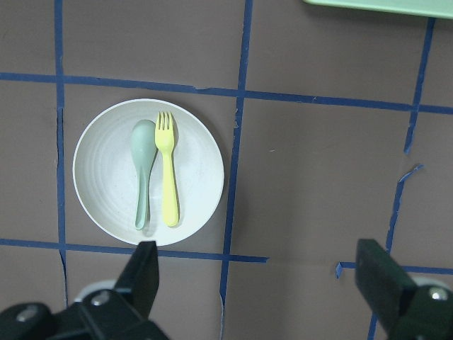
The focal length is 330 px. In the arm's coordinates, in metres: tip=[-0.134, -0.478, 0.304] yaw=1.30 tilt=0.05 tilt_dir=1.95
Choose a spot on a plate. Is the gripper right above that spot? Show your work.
Plate: at (106, 170)
Spot straight below the gripper: (236, 159)
Error right in the image ≈ -0.176 m
Error up in the image ≈ -0.012 m
Image right, in the arm's axes = (cos(yaw), sin(yaw)) = (cos(1.30), sin(1.30)) = (0.267, 0.964)
Image up, in the arm's axes = (-sin(yaw), cos(yaw)) = (-0.964, 0.267)
Move = error right · image right + error up · image up = -0.176 · (0.267, 0.964) + (-0.012) · (-0.964, 0.267) = (-0.035, -0.173) m
Goal = tip + move = (-0.134, -0.478) + (-0.035, -0.173) = (-0.169, -0.651) m
Distance to move = √((-0.035)² + (-0.173)²) = 0.177 m
Lined up (within 0.02 m)? 0.177 ≥ 0.02, so no
